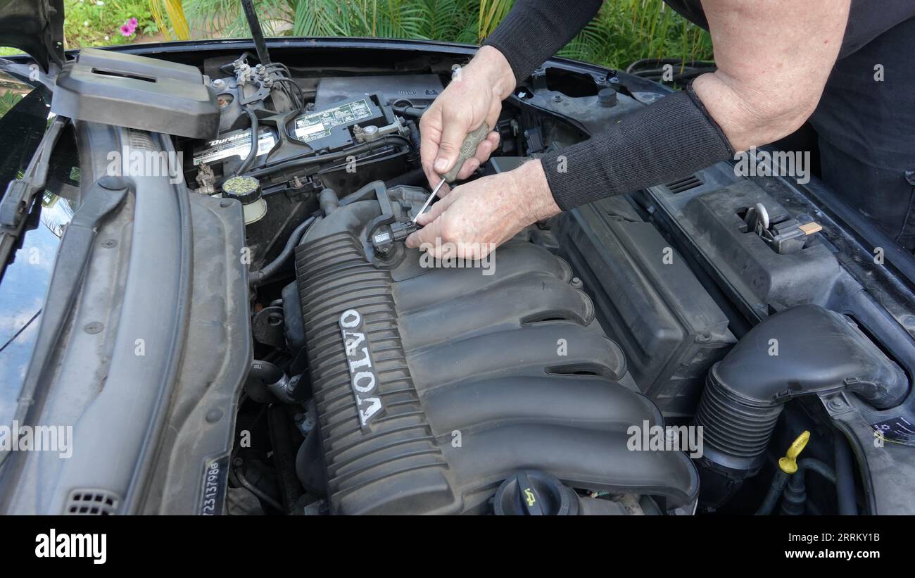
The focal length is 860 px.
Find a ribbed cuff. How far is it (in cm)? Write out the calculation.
Position in the image: (638, 152)
Opposite edges: (550, 185), (716, 124)
Size in pixels = √((716 − 550)² + (185 − 124)²) = 177 px
True size ≈ 17.4 cm
Distance = focal length × true size / size in pixels = 860 × 17.4 / 177 = 84.5 cm
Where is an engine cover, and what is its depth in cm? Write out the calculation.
Position in the image: (463, 378)
Opposite edges: (304, 315), (696, 476)
Size in pixels = √((696 − 304)² + (476 − 315)²) = 424 px
True size ≈ 40.5 cm
Distance = focal length × true size / size in pixels = 860 × 40.5 / 424 = 82.1 cm
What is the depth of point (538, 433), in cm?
77.6
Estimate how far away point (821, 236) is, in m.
0.94
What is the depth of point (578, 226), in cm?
99.2
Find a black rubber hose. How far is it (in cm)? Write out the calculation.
Position in the image: (844, 477)
Opposite edges: (839, 433), (849, 515)
Size in pixels = √((849 − 839)² + (515 − 433)²) = 83 px
True size ≈ 7.5 cm
Distance = focal length × true size / size in pixels = 860 × 7.5 / 83 = 77.7 cm
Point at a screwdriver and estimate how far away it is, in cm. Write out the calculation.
Position in the image: (462, 158)
Opposite edges: (414, 222), (487, 124)
Size in pixels = √((487 − 414)² + (222 − 124)²) = 122 px
True size ≈ 14.4 cm
Distance = focal length × true size / size in pixels = 860 × 14.4 / 122 = 101.5 cm
